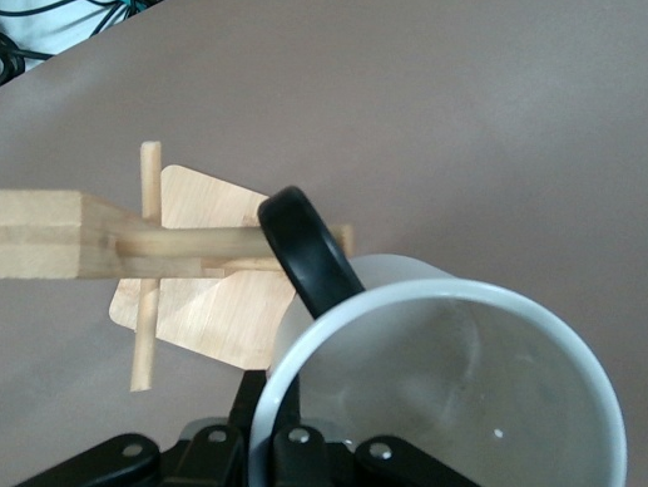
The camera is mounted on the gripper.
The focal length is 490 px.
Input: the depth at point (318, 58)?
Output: ~49.0 cm
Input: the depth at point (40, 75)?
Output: ~46.6 cm
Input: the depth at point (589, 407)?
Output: ~13.1 cm
